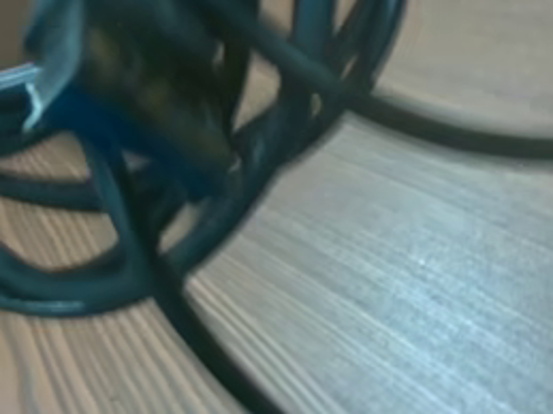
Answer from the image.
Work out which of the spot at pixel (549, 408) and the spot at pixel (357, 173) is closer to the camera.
the spot at pixel (549, 408)
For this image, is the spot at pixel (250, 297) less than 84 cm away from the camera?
yes
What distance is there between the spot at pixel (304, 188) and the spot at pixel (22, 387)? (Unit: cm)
19.9 cm
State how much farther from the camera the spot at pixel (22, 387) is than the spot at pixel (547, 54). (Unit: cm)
5.6 cm
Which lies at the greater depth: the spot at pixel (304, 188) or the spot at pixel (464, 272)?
the spot at pixel (304, 188)
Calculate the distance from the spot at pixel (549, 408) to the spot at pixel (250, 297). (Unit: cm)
16.0 cm
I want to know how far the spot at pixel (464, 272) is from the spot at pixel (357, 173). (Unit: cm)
9.4 cm
